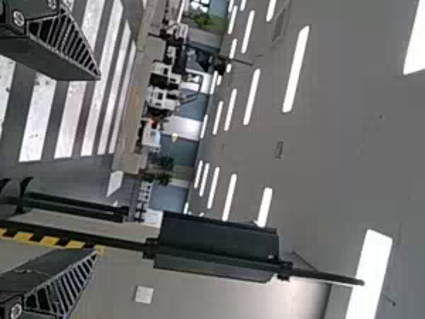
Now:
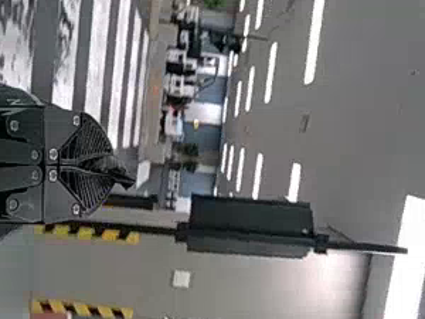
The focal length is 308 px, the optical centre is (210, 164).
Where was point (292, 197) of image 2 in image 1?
[261, 222]
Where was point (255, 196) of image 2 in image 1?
[226, 216]
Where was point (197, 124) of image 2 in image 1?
[175, 137]
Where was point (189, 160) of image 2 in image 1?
[163, 173]
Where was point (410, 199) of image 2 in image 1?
[370, 233]
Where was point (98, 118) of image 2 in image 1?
[76, 123]
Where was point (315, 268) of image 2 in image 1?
[277, 294]
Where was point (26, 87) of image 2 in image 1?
[6, 85]
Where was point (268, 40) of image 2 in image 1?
[252, 65]
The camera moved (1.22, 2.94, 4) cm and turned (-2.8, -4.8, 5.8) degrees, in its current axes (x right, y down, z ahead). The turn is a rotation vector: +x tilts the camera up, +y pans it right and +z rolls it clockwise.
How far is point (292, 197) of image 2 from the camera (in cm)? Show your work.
Match in image 1: (261, 222)
Lens distortion: small
With the camera's turn undone = (261, 222) rotated by (2.8, 4.8, -5.8) degrees = (292, 201)
Disparity in y = 201 − 197 = 4 px, too small to triangulate
Estimated depth ≈ 451.9 cm
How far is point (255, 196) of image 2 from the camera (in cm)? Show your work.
Match in image 1: (226, 216)
Lens distortion: small
With the camera's turn undone = (226, 216) rotated by (2.8, 4.8, -5.8) degrees = (256, 198)
Disparity in y = 198 − 196 = 2 px, too small to triangulate
Estimated depth ≈ 674.1 cm
